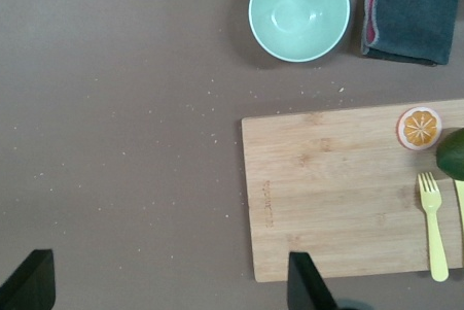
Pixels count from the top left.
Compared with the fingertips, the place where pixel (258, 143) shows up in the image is higher.
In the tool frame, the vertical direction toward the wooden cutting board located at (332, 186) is down.
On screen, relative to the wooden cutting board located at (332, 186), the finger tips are lower.
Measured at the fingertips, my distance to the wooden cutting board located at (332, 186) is 0.43 metres.
